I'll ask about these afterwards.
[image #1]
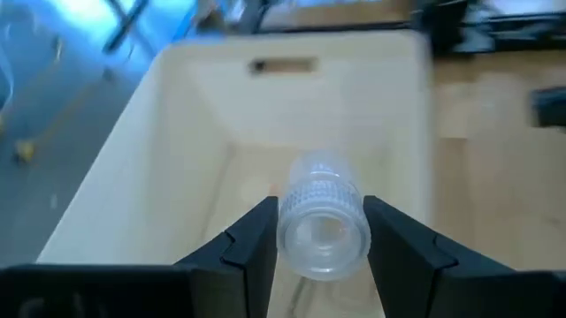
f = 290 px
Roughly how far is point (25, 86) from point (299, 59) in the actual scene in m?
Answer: 3.036
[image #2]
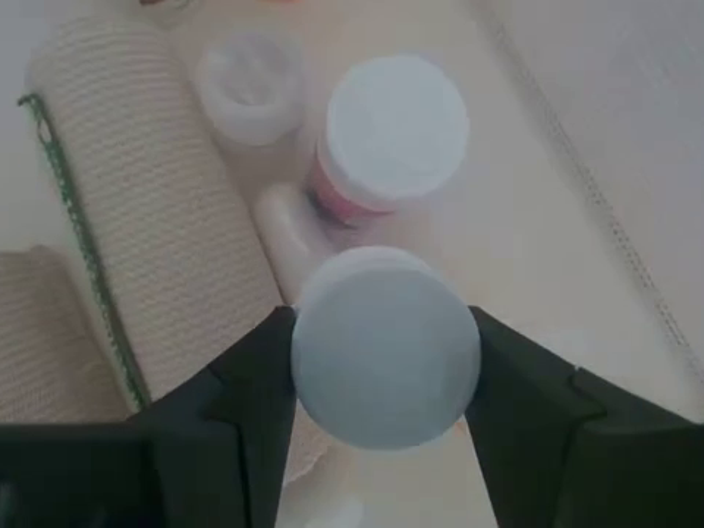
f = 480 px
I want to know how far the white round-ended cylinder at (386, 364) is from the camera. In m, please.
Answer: 0.088
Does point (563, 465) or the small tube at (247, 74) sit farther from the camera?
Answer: small tube at (247, 74)
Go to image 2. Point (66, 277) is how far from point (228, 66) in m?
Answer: 0.103
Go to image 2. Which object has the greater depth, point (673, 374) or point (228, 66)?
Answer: point (673, 374)
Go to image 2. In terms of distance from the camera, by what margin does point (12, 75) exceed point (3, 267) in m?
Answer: 0.030
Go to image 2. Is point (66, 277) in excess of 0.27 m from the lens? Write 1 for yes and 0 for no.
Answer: 0
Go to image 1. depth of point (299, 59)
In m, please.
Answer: 0.337
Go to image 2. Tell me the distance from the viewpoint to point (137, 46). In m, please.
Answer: 0.149
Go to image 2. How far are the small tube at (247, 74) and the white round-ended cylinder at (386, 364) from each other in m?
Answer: 0.134
